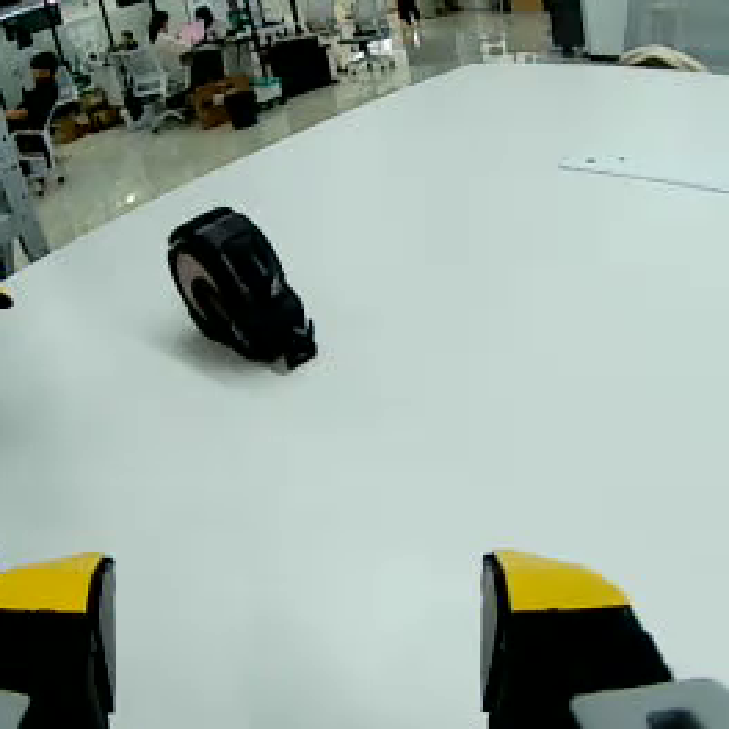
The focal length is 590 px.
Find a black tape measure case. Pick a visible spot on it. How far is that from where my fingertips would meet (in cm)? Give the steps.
Where the fingertips would meet: at (318, 553), depth: about 12.5 cm
Black tape measure case: at (241, 299), depth: about 33.8 cm
Ahead = object depth - fingertip depth = 33.8 - 12.5 = 21.3 cm
Right of the fingertips: about -3.8 cm
Down from the fingertips: about -5.4 cm
Straight-line distance = sqrt(ahead^2 + right^2 + down^2) = sqrt(21.3^2 + (-3.8)^2 + (-5.4)^2) = 22.3 cm
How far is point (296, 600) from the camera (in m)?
0.21
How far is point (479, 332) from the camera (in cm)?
33.5
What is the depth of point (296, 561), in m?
0.22
